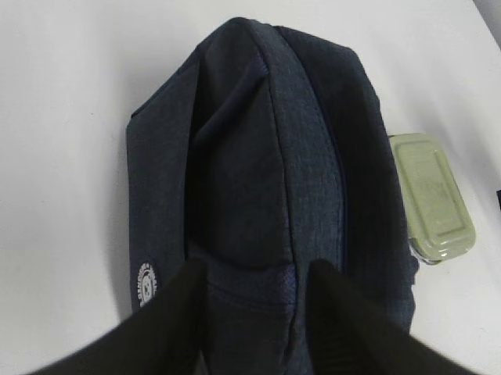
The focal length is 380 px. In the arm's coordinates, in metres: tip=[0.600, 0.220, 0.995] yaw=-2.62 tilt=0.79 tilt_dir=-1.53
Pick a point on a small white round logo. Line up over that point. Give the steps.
Small white round logo: at (145, 282)
Going straight down, the gripper lands at: (136, 293)
Gap right in the image ≈ -0.006 m, ignoring height (the point only appears right of the landing spot because of the viewpoint)
Gap up in the image ≈ 0.006 m
Image right, in the arm's axes = (cos(yaw), sin(yaw)) = (cos(-2.62), sin(-2.62)) = (-0.867, -0.498)
Image up, in the arm's axes = (-sin(yaw), cos(yaw)) = (0.498, -0.867)
Move = gap right × image right + gap up × image up = -0.006 × (-0.867, -0.498) + 0.006 × (0.498, -0.867) = (0.008, -0.002) m
New position = tip + move = (0.600, 0.220) + (0.008, -0.002) = (0.608, 0.218) m
Distance to move = √(0.008² + (-0.002)²) = 0.008 m
Already lined up (within 0.02 m)? 0.008 < 0.02, so yes
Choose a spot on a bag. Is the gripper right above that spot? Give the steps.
Bag: at (297, 156)
Going straight down, the gripper lands at: (136, 293)
Gap right in the image ≈ 0.033 m
Gap up in the image ≈ 0.058 m
Image right, in the arm's axes = (cos(yaw), sin(yaw)) = (cos(-2.62), sin(-2.62)) = (-0.867, -0.498)
Image up, in the arm's axes = (-sin(yaw), cos(yaw)) = (0.498, -0.867)
Move = gap right × image right + gap up × image up = 0.033 × (-0.867, -0.498) + 0.058 × (0.498, -0.867) = (0.000, -0.067) m
New position = tip + move = (0.600, 0.220) + (0.000, -0.067) = (0.600, 0.153) m
Distance to move = √(0.000² + (-0.067)²) = 0.067 m
Lined up (within 0.02 m)? 0.067 ≥ 0.02, so no
